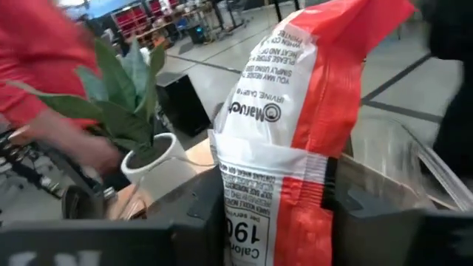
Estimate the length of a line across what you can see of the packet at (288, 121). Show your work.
Real size: about 4.2 cm
Opposite edges: (225, 101), (346, 141)
Apparent size = sqrt((346 - 225)^2 + (141 - 101)^2) = 127 px
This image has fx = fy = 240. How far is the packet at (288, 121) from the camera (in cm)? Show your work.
Distance = focal length * real size / apparent size = 240 * 4.2 / 127 = 7.9 cm
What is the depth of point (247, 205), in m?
0.07
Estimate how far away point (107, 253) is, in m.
0.04
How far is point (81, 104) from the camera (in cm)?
30.8
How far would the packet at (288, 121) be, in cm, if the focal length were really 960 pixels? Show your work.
Distance = focal length * real size / apparent size = 960 * 4.2 / 127 = 31.7 cm
